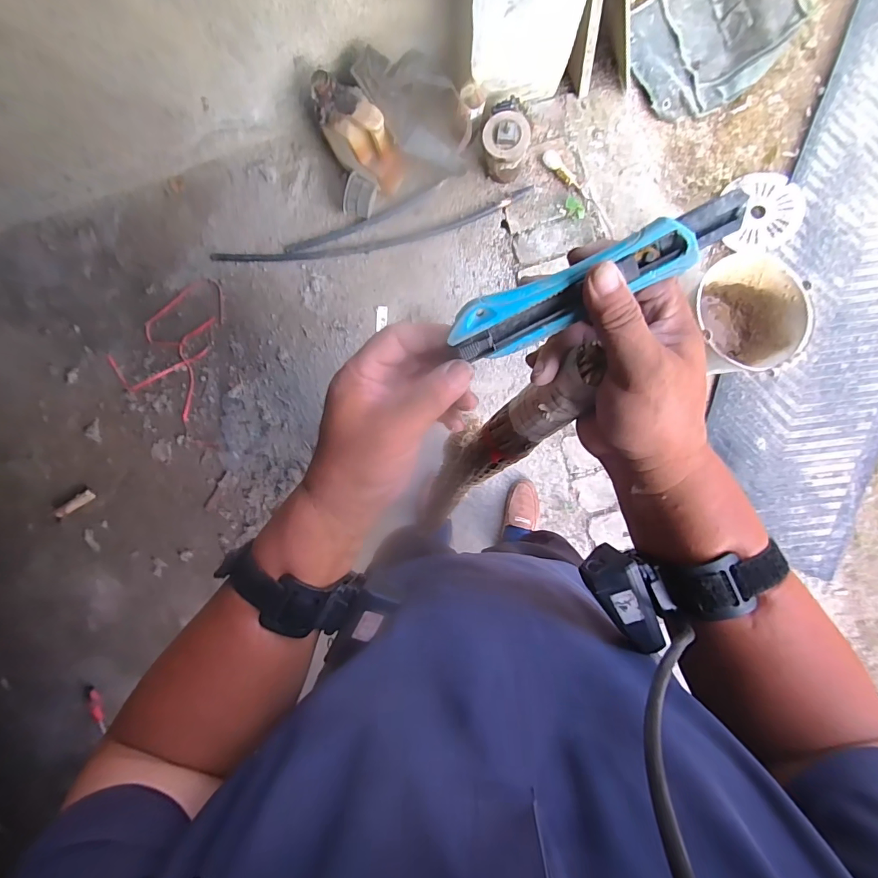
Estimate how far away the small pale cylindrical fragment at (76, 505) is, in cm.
132.2
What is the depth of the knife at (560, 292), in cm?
23.3
